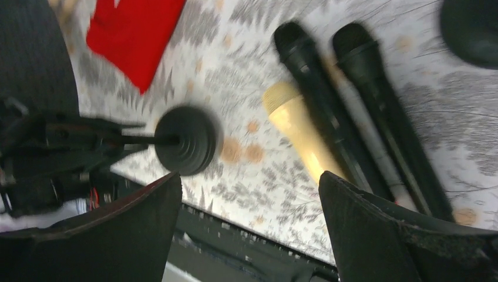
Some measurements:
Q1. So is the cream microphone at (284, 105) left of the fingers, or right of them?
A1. right

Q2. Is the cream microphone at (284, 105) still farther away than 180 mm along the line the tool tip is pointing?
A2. no

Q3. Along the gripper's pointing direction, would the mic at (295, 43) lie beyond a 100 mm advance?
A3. yes

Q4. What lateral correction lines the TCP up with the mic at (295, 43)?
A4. 48 mm to the right

